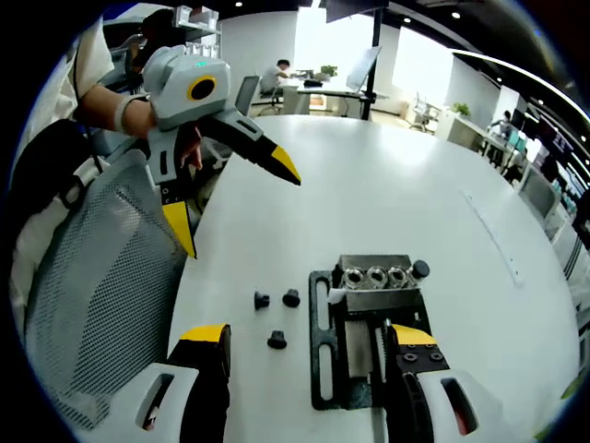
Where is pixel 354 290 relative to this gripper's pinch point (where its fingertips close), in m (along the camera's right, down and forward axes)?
(0.042, -0.011, 0.040)

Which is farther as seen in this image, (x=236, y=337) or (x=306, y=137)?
(x=306, y=137)

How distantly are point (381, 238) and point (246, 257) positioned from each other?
7.31 inches

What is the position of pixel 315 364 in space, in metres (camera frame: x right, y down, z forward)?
(0.012, 0.123, 0.156)

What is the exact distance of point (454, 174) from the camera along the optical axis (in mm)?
435

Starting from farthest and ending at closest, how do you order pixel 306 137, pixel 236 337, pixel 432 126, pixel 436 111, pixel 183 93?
pixel 432 126, pixel 436 111, pixel 306 137, pixel 236 337, pixel 183 93

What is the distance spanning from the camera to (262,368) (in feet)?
0.503

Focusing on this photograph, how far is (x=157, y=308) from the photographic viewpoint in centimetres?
19.0

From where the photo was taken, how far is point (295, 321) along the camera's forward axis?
0.188 metres

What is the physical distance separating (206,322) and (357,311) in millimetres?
156

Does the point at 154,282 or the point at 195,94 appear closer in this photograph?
the point at 195,94

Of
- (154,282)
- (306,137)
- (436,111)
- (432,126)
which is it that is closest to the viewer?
(154,282)

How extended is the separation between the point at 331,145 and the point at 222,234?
0.355 meters

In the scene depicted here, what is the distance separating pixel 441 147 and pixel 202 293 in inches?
34.70

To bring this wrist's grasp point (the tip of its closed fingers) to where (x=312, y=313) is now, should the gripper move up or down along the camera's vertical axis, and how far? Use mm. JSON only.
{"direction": "down", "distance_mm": 21}

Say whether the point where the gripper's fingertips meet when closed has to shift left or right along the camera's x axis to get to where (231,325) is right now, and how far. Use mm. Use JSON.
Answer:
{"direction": "left", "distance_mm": 79}

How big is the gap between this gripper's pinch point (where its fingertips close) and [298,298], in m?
0.069

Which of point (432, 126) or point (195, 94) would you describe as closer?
point (195, 94)

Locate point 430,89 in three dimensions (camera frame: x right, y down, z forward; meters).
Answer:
(2.751, -3.123, 2.705)

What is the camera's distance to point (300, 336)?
17.8 centimetres

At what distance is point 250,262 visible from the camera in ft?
0.764

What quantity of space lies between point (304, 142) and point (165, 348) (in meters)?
0.515

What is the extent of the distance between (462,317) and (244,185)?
40.8 cm

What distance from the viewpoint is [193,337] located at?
0.364 feet

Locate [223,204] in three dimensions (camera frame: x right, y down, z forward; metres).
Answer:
(-0.131, -0.048, 0.300)

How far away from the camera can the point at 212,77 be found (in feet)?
0.380

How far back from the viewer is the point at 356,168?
0.389 metres
